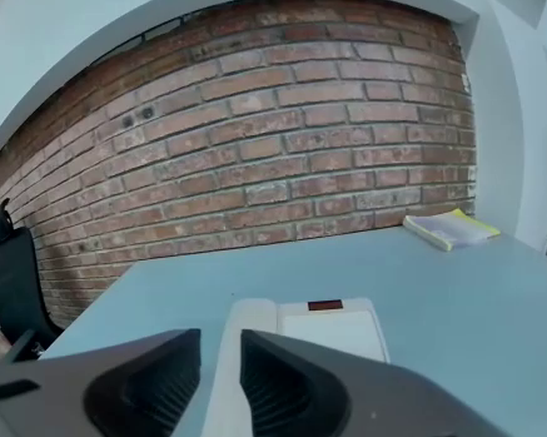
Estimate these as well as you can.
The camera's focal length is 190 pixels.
Looking at this photo, would you say pixel (x=172, y=68) is nearer to the camera than pixel (x=81, y=221)? Answer yes or no. yes
camera to pixel (x=392, y=324) longer than camera to pixel (x=198, y=188)? Answer yes or no. no
the depth at pixel (x=140, y=253)? 0.522 m
If I'm looking through this camera, how far away is pixel (x=277, y=238)? 0.546 m
How far into the scene is pixel (x=253, y=209), counting from the camera? 0.519 m
How far would I have to move to get from pixel (x=392, y=324) to pixel (x=172, y=68) in a straight line? 0.735 m
Using depth, how far is pixel (x=253, y=209) from pixel (x=198, y=188)? 0.164 m
Distance from pixel (x=140, y=253) to pixel (x=277, y=238)? 0.456 m
